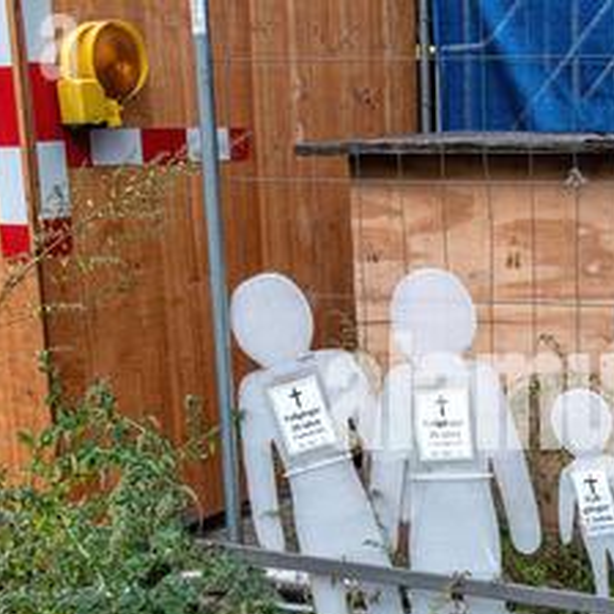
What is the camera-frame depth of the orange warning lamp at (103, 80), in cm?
377.0
